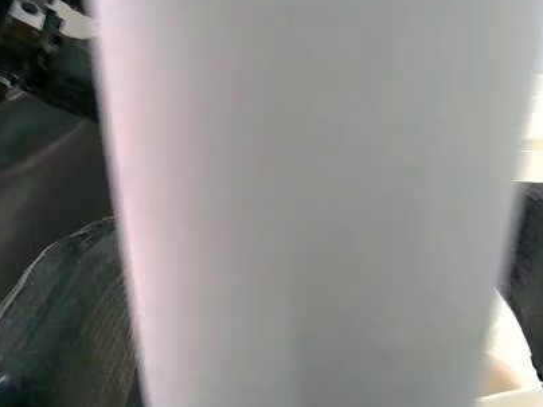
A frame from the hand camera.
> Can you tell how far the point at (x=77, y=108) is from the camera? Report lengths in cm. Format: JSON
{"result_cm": 17.2}
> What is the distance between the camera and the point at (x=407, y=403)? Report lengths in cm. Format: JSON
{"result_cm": 6.9}
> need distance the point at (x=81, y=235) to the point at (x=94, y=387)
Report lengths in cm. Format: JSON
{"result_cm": 2.0}
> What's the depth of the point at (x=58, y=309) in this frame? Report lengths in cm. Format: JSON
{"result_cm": 6.4}
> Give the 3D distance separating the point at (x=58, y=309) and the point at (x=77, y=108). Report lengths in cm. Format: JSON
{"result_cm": 12.3}
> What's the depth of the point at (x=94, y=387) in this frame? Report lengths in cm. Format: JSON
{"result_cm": 6.6}
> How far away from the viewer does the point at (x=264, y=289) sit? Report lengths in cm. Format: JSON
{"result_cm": 6.0}
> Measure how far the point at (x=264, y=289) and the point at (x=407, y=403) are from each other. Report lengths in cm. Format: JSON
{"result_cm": 2.5}
